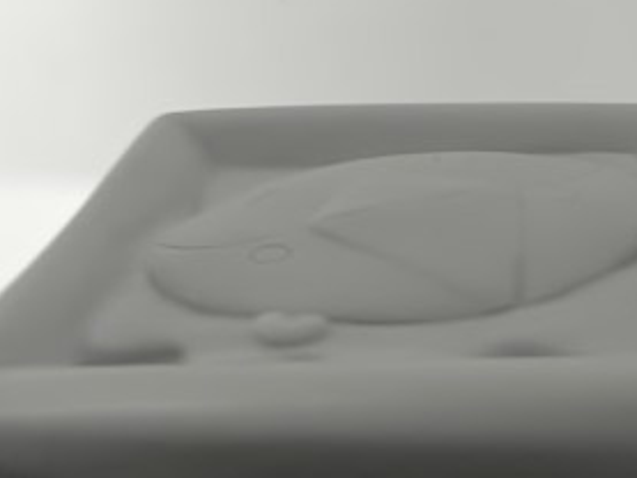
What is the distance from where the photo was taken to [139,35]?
19.6 cm

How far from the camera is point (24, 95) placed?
20.1 cm

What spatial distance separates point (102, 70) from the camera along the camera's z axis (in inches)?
7.80

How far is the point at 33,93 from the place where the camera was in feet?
0.66

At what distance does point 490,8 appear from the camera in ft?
0.61

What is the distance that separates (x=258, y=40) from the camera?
0.19 metres

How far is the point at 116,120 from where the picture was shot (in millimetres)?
201

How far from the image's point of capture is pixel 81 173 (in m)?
0.20
